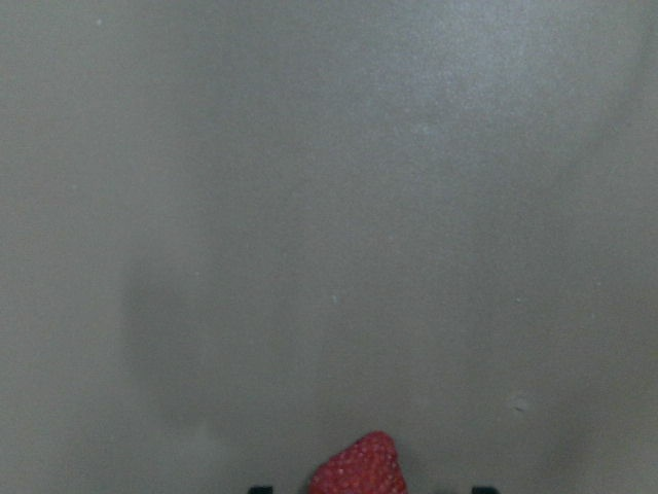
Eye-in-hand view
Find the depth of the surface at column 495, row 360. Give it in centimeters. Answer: 16.6 centimeters
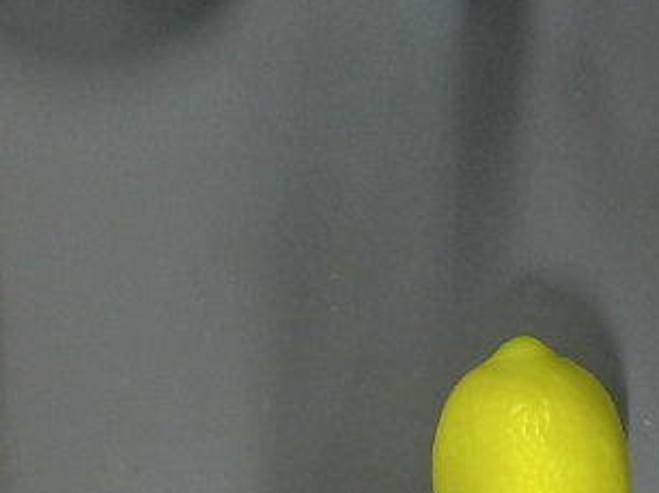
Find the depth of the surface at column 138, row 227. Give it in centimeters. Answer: 39.1 centimeters
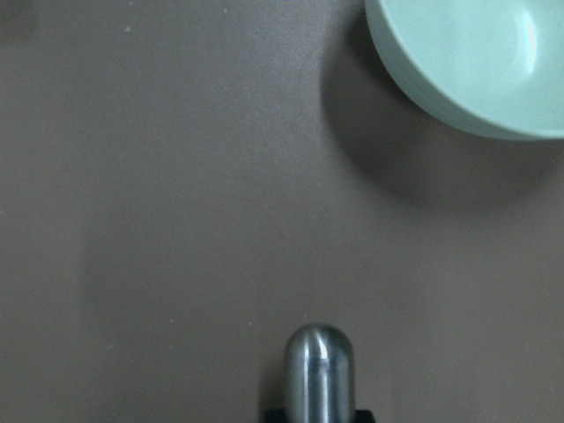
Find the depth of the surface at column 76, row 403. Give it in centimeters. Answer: 17.8 centimeters
